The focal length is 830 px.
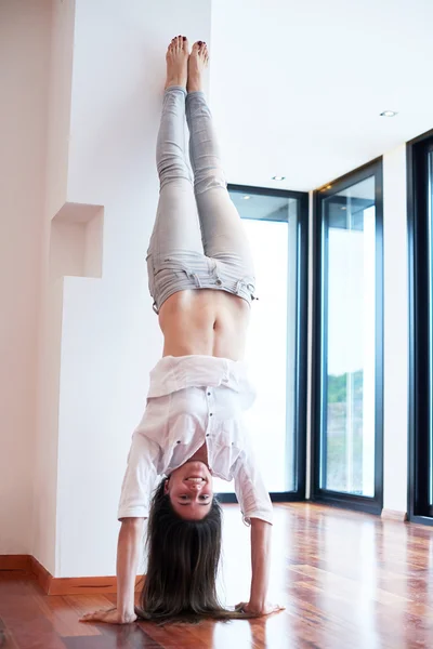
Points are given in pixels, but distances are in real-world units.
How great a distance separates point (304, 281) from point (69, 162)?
394 cm

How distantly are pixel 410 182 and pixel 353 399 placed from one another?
1703 mm

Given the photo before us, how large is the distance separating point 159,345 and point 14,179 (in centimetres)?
104

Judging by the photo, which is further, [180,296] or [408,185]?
[408,185]

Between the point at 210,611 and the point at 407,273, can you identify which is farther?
the point at 407,273

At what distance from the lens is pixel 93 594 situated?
9.78 feet

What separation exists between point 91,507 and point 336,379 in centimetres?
380

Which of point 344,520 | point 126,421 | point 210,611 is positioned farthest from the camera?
point 344,520

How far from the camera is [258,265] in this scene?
6.83 meters

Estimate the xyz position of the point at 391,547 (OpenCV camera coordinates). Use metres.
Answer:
(0.89, 1.14, 4.23)

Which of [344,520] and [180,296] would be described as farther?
[344,520]

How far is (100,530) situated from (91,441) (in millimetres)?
326

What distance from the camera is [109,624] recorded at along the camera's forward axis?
251cm

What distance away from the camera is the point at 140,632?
2.41m

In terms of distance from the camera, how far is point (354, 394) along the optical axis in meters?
6.31

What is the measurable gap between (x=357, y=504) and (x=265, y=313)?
5.59 feet

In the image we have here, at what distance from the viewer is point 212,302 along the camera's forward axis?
293 cm

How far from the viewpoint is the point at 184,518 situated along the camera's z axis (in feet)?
8.60

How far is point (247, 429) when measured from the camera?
9.24ft

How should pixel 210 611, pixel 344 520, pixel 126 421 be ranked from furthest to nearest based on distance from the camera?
pixel 344 520 → pixel 126 421 → pixel 210 611

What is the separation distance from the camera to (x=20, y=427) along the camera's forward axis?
347cm

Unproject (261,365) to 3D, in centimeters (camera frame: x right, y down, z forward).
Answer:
(37, 33, 674)

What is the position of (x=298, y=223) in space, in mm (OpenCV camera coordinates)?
(688, -852, 6977)
